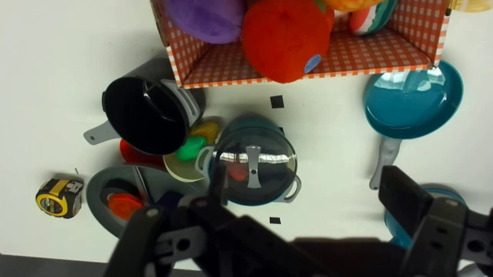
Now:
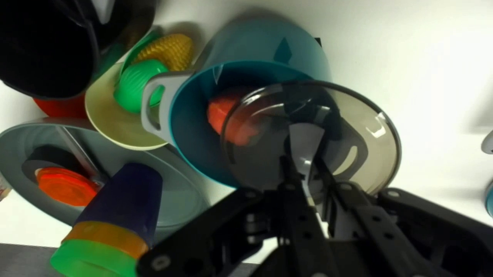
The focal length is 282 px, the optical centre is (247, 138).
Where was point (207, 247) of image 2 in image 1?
on the gripper
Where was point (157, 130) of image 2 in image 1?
[201, 170]
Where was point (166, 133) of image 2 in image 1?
[205, 172]
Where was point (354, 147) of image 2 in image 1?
[294, 181]
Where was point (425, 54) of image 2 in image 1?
[334, 137]
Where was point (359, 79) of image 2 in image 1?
[303, 147]
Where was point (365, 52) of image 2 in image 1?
[305, 134]
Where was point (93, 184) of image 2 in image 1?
[143, 204]
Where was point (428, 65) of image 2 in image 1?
[336, 142]
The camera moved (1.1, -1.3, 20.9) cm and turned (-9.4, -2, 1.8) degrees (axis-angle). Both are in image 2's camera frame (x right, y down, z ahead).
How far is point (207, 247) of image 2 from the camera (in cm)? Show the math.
Match in image 1: it moves with the camera, so can't triangulate
Depth ≈ 9.2 cm
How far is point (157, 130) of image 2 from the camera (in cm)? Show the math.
Match in image 1: (201, 170)
Lens distortion: small
With the camera's turn undone = (201, 170) rotated by (9.4, 2, -1.8) degrees = (212, 125)
Parallax in x = 212 − 157 = 55 px
Pixels from centre = 212 − 247 = -35 px
Depth = (focal length × move right − pixels from centre × move ahead) / parallax = (282 × 1.1 − (-35) × 20.9) / 55 = (310.2 − (-731.5)) / 55 = 1041.7 / 55 = 18.9 cm
